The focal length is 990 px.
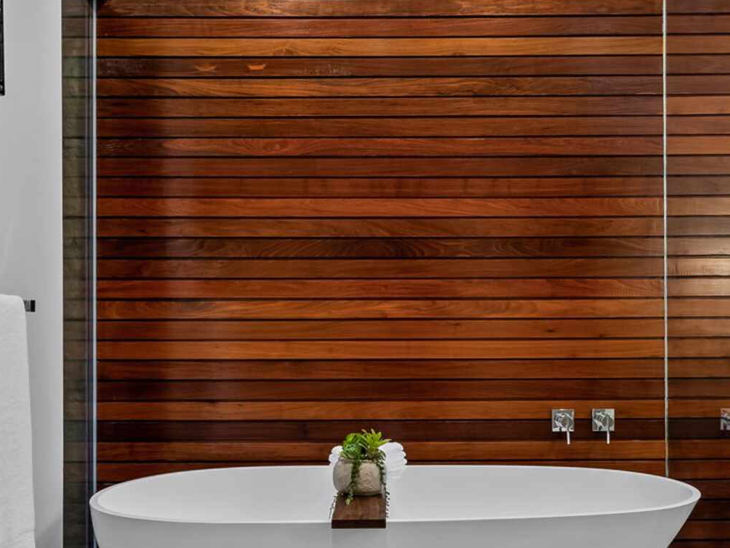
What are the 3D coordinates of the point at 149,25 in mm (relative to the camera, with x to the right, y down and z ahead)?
(-861, -987, 4080)

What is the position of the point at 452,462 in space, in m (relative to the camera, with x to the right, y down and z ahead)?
(0.36, 0.76, 3.90)

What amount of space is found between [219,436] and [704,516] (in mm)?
1888

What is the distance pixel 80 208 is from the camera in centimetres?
395

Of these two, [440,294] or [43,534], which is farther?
[440,294]

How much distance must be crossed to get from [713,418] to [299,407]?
5.23 feet

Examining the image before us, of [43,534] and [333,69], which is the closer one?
[43,534]

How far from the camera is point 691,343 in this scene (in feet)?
11.7

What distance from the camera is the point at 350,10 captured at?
4072mm

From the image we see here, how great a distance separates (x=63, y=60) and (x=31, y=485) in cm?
176

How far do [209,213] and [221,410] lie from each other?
0.80 m

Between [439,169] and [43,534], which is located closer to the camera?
[43,534]

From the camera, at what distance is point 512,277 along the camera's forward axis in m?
3.96

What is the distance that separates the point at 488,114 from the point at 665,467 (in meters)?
1.58

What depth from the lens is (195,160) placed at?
4033 millimetres

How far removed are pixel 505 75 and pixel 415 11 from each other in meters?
0.44

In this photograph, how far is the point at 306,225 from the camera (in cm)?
401

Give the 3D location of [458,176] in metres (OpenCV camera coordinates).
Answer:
(0.38, -0.38, 4.00)

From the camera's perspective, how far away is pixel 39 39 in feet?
10.1

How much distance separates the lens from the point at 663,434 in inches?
152

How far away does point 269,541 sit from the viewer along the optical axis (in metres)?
2.57
